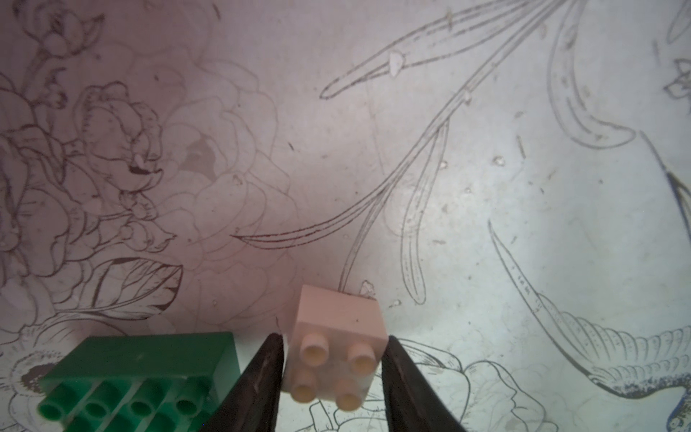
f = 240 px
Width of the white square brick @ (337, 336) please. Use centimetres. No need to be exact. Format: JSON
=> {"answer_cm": 3}
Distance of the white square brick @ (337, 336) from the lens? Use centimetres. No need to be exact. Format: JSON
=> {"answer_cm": 8}
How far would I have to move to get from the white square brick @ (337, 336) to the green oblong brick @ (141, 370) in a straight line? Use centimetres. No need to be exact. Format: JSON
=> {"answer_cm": 7}
